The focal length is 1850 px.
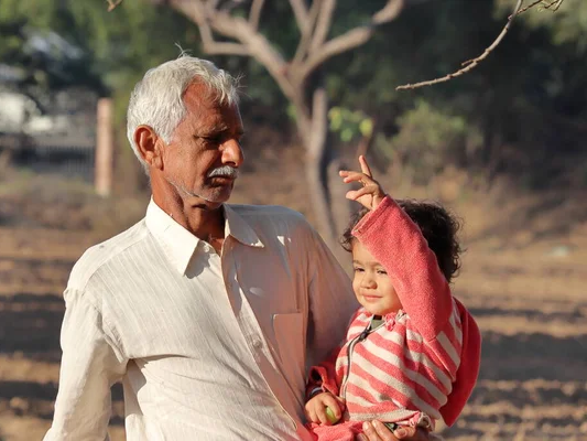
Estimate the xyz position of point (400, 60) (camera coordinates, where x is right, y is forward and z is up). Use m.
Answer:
(1.69, 29.38, 2.54)

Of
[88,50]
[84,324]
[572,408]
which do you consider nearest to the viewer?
[84,324]

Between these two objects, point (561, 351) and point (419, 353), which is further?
point (561, 351)

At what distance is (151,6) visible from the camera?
27421 millimetres

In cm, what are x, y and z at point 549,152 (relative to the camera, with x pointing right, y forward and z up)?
(452, 3282, 120)

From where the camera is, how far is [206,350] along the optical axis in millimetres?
4464

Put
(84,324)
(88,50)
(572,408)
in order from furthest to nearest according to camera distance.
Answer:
(88,50) → (572,408) → (84,324)

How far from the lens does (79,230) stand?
30.2 m

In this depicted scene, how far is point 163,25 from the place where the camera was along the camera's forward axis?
90.4ft

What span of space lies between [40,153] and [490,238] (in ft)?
36.4

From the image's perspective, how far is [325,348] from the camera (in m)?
5.02

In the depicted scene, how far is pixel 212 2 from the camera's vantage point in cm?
1611

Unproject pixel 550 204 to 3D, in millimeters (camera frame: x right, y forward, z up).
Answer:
(4434, 32060, 276)

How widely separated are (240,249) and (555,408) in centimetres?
932

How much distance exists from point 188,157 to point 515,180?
27.9 m

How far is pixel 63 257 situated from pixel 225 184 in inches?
846

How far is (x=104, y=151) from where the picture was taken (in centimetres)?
3243

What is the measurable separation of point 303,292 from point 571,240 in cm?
2610

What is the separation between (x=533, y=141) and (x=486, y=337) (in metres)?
15.0

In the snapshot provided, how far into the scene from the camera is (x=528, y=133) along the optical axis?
32.4 metres

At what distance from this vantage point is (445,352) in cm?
443

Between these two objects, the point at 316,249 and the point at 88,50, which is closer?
the point at 316,249
